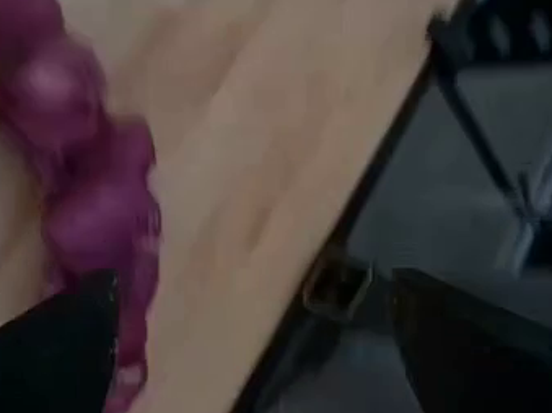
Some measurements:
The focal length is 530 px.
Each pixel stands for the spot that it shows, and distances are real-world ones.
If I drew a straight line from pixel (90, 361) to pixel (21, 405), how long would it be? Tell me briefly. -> Looks like 2.4cm.
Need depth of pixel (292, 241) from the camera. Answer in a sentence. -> I'd say 39.8cm.
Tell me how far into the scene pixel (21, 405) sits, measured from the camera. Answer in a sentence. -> I'd estimate 5.9cm.
